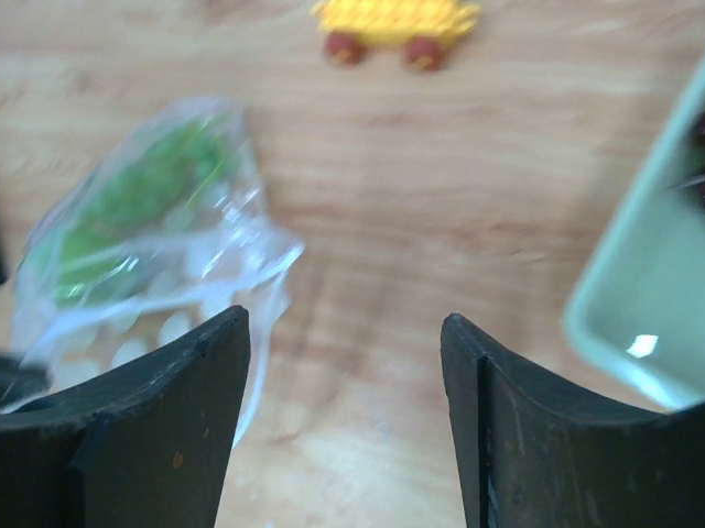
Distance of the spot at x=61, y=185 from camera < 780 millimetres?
yep
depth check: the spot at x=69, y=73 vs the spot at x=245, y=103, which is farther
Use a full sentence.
Of the spot at x=69, y=73 and the spot at x=245, y=103, the one with the larger depth is the spot at x=69, y=73.
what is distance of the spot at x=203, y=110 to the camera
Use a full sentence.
Seen from the camera, the spot at x=203, y=110 lies at a depth of 406 millimetres.
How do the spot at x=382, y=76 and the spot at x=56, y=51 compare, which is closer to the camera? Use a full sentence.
Weighing the spot at x=382, y=76 against the spot at x=56, y=51 for camera distance, the nearer is the spot at x=382, y=76.
